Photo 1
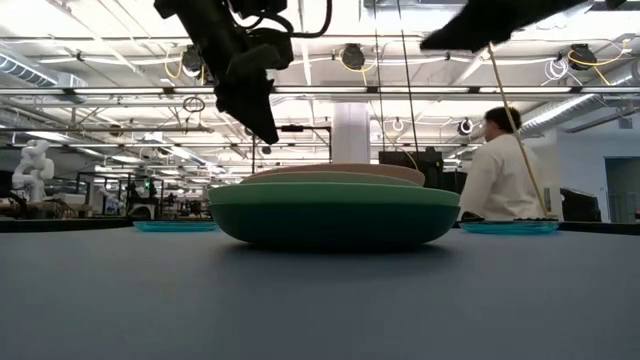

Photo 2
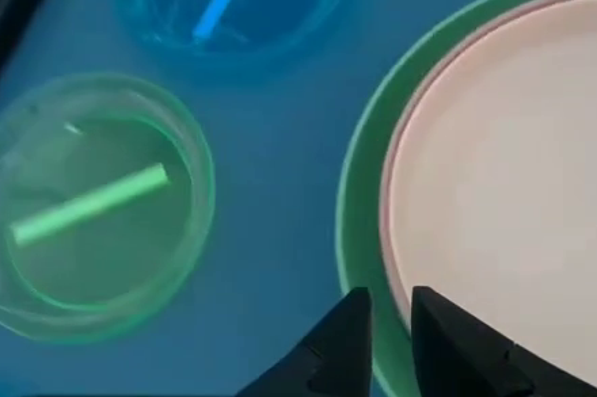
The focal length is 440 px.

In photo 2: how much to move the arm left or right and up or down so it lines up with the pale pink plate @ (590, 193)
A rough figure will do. right by 96 mm, up by 8 mm
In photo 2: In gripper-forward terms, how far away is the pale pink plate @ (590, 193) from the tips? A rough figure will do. approximately 92 mm
